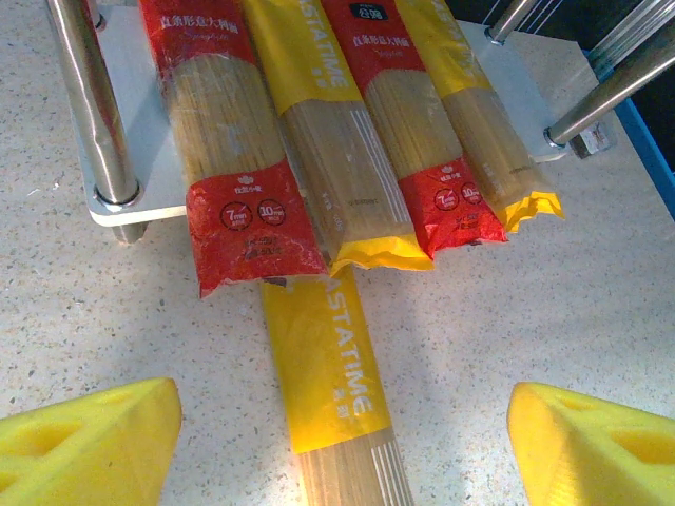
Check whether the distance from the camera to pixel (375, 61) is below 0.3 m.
no
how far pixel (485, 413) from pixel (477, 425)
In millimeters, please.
15 mm
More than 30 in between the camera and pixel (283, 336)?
no
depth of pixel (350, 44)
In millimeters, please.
388 mm
